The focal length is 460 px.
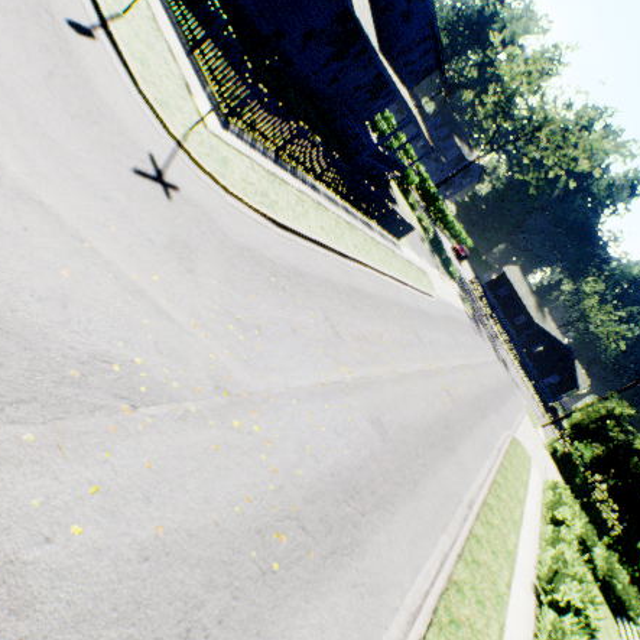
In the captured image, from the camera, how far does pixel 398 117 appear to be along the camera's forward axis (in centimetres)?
7727

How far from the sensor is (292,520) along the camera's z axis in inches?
252

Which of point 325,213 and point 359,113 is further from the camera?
point 359,113

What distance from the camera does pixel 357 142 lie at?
30.2 m

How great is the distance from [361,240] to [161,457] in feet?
47.5

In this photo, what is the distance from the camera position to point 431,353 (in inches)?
737

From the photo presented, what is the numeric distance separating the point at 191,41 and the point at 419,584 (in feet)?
48.9

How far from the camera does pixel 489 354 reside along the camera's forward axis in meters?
35.1

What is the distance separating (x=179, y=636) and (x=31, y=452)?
212 cm

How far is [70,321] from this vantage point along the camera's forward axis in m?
5.29

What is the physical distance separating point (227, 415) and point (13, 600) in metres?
3.16

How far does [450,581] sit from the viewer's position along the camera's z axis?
8992 mm

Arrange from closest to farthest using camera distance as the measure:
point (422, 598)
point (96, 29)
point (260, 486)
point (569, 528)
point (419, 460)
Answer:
1. point (260, 486)
2. point (422, 598)
3. point (96, 29)
4. point (419, 460)
5. point (569, 528)

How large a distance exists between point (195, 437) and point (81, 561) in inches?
75.3

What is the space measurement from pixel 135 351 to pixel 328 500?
148 inches

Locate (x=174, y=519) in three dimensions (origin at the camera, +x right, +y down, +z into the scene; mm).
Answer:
(-1480, 2079, 4962)

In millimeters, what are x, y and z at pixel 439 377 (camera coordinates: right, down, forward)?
(4795, 2297, 17737)

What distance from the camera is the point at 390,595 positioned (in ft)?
24.0

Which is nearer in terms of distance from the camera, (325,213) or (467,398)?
(325,213)

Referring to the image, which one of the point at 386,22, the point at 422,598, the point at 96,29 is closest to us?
the point at 422,598

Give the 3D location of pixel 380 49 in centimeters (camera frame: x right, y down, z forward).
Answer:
(346, -1474, 2538)

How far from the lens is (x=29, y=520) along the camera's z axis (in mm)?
3938

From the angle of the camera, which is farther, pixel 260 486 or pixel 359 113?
pixel 359 113
